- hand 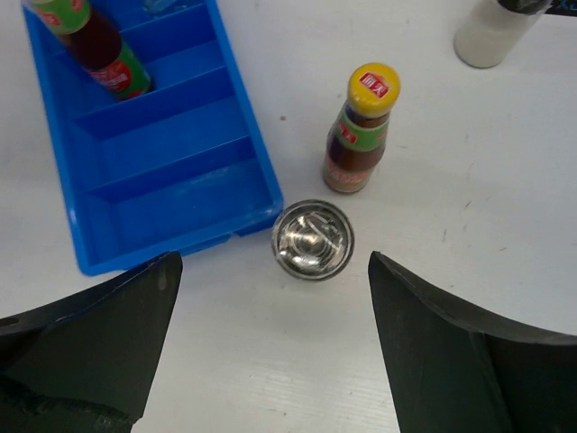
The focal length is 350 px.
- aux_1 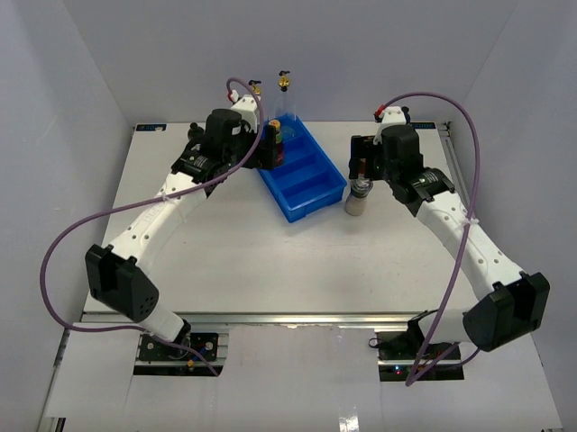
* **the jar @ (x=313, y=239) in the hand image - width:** 6.3 cm
